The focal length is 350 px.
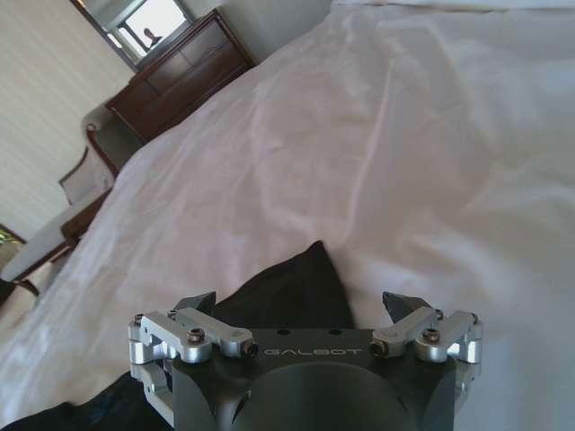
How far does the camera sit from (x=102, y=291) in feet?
1.949

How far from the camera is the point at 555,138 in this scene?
10.80 inches

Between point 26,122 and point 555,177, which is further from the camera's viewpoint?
point 26,122

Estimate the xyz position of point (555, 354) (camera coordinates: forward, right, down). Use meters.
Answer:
(0.171, 0.133, 0.066)

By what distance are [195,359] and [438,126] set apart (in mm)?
352

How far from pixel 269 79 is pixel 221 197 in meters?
0.499

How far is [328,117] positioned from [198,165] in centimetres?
36.2

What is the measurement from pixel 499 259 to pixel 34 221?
4608 mm

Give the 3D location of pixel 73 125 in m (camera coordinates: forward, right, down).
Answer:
(3.326, -2.001, -0.896)

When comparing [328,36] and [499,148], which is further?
[328,36]

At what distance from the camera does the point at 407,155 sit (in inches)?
14.57

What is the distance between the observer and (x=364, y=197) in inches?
14.28

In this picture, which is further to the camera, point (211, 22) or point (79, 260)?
point (211, 22)

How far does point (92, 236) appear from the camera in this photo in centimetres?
95.9

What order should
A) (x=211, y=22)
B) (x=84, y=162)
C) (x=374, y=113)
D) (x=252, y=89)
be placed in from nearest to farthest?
(x=374, y=113) < (x=252, y=89) < (x=211, y=22) < (x=84, y=162)

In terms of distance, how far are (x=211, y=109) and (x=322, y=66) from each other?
0.541 m

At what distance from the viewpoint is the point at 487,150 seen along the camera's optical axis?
1.023 feet

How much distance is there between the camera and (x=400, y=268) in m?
0.253

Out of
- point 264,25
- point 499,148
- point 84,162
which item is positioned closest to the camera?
point 499,148

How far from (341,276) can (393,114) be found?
9.65 inches

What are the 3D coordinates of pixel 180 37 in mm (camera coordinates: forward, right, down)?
(2599, -768, -1355)

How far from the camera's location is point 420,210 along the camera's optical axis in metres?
0.300

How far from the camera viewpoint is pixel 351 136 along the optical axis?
466 millimetres
